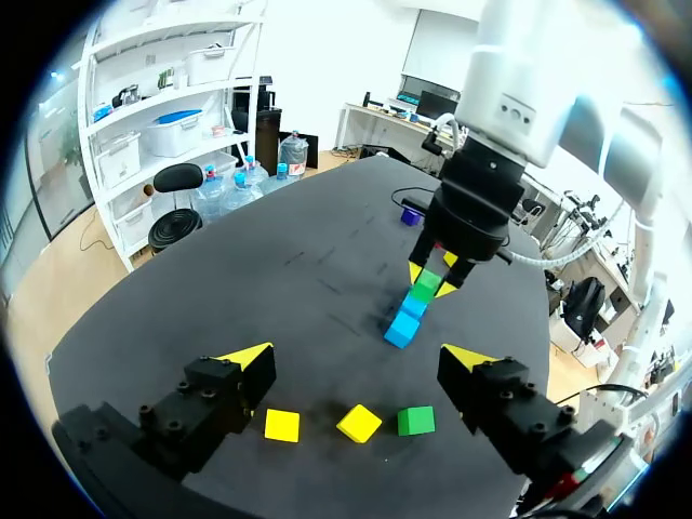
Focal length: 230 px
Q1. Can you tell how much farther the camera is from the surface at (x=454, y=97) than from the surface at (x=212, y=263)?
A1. 193.4 cm

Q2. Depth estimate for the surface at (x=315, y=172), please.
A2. 220.0 cm

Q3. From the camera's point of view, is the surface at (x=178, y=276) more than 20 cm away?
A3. yes

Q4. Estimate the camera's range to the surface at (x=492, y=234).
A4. 16.5 cm

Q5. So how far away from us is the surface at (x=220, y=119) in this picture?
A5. 133.6 cm

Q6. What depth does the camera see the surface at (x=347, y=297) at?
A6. 31.6 cm

